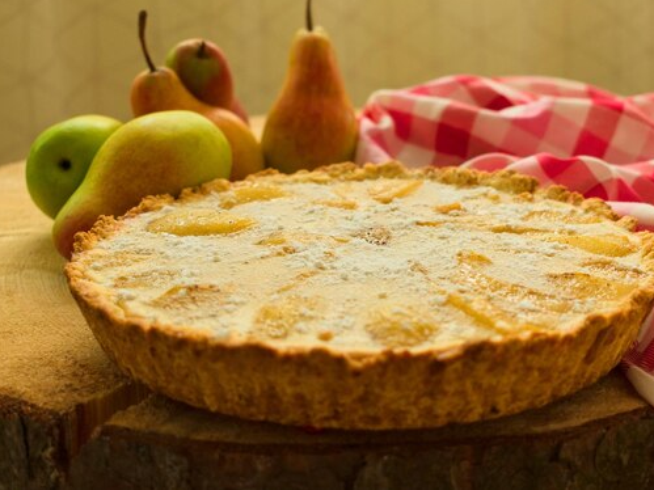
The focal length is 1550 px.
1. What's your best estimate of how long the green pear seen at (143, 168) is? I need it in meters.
I'd say 0.097 m.
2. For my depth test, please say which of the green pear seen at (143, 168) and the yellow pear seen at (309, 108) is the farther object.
I'd go with the yellow pear.
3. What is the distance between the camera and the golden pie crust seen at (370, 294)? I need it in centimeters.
Estimated at 63.8 cm.
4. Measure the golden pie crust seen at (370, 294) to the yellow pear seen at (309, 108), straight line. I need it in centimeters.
Straight line: 28.1 cm.
